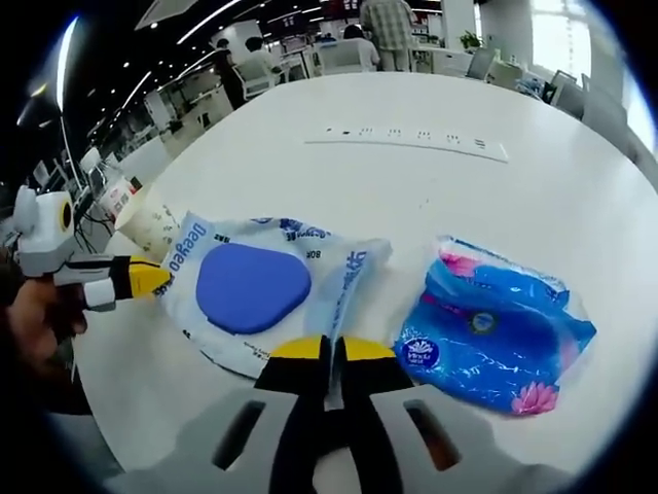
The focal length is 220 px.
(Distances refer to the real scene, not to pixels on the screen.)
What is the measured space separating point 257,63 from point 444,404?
114.82 inches

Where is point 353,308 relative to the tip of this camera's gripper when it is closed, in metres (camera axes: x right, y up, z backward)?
(0.003, 0.013, -0.010)

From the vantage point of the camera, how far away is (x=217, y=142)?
418 mm

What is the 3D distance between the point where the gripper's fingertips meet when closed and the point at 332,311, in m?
0.018

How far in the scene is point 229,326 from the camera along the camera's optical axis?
130 mm

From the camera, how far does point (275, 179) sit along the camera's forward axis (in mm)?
250

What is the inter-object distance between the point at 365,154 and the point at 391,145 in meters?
0.039

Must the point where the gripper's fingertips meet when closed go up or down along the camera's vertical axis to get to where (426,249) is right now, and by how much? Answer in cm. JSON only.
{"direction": "up", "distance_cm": 5.1}

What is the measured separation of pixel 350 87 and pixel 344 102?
14.9 centimetres

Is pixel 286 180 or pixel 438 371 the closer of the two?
pixel 438 371

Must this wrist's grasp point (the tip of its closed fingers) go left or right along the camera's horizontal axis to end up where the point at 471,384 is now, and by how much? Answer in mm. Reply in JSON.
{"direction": "right", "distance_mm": 63}

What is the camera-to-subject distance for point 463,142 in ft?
0.757

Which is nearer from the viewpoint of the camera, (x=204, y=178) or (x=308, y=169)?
(x=308, y=169)

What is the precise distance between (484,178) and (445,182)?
5.2 centimetres

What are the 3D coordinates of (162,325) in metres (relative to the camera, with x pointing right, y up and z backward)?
(-0.166, -0.081, -0.155)

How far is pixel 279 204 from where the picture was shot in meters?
0.218

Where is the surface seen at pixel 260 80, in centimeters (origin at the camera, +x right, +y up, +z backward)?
(-86.0, 196.6, -197.8)

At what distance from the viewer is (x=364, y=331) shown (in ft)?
0.415

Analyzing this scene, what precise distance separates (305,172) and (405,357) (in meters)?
0.215

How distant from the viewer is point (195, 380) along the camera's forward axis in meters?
0.120

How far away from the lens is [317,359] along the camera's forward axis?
8.4 centimetres

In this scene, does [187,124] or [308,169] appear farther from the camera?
[187,124]

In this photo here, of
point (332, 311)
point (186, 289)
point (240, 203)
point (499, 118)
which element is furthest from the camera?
point (499, 118)

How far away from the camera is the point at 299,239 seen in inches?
6.53

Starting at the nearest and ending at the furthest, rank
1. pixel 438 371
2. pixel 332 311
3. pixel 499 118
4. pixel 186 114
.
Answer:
pixel 438 371 < pixel 332 311 < pixel 499 118 < pixel 186 114

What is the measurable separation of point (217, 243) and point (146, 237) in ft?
0.296

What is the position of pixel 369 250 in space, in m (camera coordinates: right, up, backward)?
(0.025, -0.005, -0.142)
